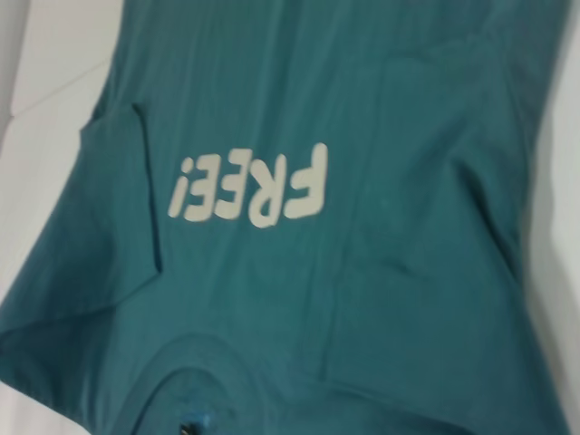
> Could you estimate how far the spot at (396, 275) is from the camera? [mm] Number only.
295
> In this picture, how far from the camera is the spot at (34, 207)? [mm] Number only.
694
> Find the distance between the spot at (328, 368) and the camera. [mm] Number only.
312
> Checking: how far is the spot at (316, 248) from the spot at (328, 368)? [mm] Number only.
73
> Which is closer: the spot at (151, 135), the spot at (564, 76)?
spot at (564, 76)
